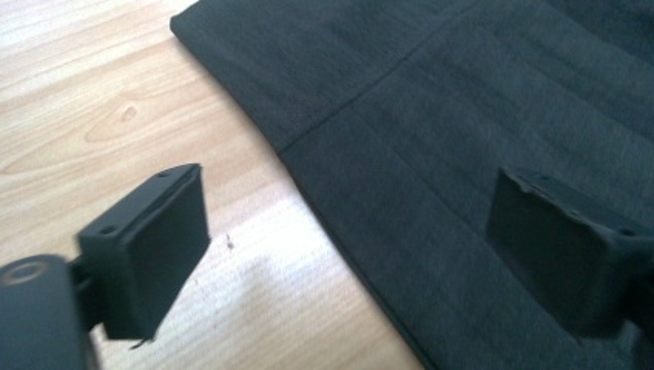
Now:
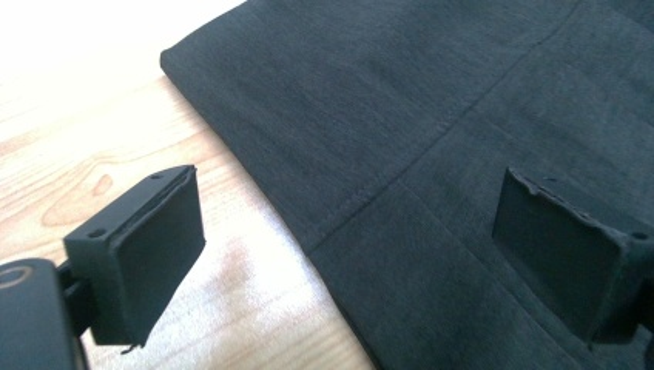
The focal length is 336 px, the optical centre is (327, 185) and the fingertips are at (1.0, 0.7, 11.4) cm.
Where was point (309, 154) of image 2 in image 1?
[282, 90]
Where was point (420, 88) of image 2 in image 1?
[368, 45]
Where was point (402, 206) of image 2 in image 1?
[348, 124]
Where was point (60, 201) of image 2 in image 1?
[98, 125]
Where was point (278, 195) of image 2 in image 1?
[258, 115]
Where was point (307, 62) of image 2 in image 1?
[283, 26]
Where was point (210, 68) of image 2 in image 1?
[209, 30]
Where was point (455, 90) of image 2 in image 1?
[395, 46]
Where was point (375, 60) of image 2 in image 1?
[335, 24]
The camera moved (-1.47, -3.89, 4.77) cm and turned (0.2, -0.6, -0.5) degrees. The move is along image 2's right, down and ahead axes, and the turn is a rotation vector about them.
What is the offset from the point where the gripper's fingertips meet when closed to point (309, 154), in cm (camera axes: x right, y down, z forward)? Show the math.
Match in image 1: (282, 90)
Lens distortion: small
Corrected for the turn = (282, 90) rotated by (-0.2, 0.6, 0.5) degrees = (286, 91)
Shift in y = 91 - 154 = -63 px
Pixels from centre = 91 - 185 = -94 px
Depth = (focal length × move down - pixels from centre × move ahead) / shift = (336 × (-3.89) - (-94) × 4.77) / (-63) = (-1307.04 - (-448.38)) / (-63) = -858.66 / (-63) = 13.6 cm
Right of the camera = (x - centre x) × depth / focal length = (309 - 327) × 13.6 / 336 = -0.7 cm
Down from the camera = (y - centre y) × depth / focal length = (154 - 185) × 13.6 / 336 = -1.3 cm
Offset = (right, down, depth) - fingertips = (-0.7, -1.3, 13.6) - (1.0, 0.7, 11.4) = (-1.7, -2.0, 2.2) cm
Between the fingers? no
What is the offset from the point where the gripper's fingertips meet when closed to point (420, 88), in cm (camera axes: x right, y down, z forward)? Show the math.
Match in image 1: (368, 45)
Lens distortion: small
Corrected for the turn = (368, 45) rotated by (-0.2, 0.6, 0.5) degrees = (373, 47)
Shift in x = 373 - 420 = -47 px
Pixels from centre = 373 - 327 = 46 px
Depth = (focal length × move right - pixels from centre × move ahead) / shift = (336 × (-1.47) - 46 × 4.77) / (-47) = (-493.92 - 219.42) / (-47) = -713.34 / (-47) = 15.2 cm
Right of the camera = (x - centre x) × depth / focal length = (420 - 327) × 15.2 / 336 = 4.2 cm
Down from the camera = (y - centre y) × depth / focal length = (88 - 185) × 15.2 / 336 = -4.4 cm
Offset = (right, down, depth) - fingertips = (4.2, -4.4, 15.2) - (1.0, 0.7, 11.4) = (3.2, -5.1, 3.8) cm
Between the fingers? no
